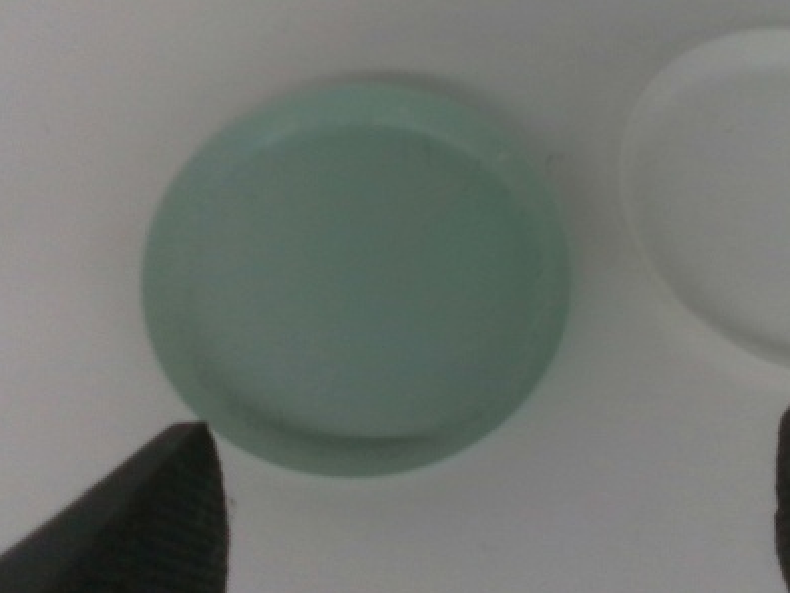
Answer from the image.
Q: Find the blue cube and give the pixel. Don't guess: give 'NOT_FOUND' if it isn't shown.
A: NOT_FOUND
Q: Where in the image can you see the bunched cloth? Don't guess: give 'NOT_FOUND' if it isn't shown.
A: NOT_FOUND
